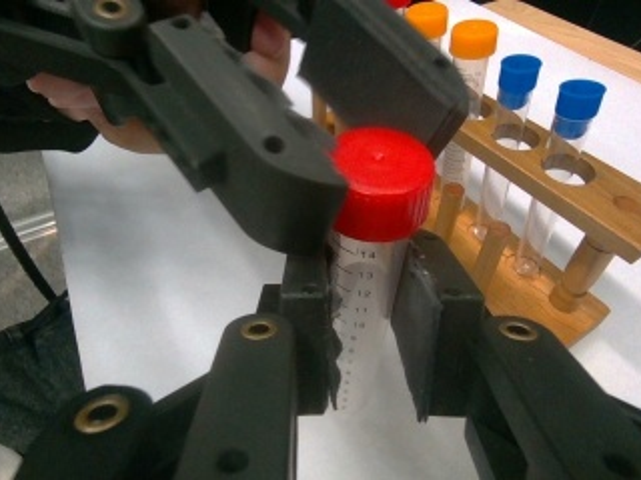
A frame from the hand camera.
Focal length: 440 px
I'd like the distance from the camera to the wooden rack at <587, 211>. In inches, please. Estimated at 7 inches.
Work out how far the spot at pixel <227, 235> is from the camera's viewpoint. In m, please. Close to 0.29 metres.
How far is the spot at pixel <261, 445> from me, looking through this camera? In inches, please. 2 inches, roughly.
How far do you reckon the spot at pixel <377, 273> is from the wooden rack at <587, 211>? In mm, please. They're about 141 millimetres apart.
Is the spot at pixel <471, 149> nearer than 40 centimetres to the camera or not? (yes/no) Yes
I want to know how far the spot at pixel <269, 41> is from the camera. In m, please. Its depth is about 0.14 metres.
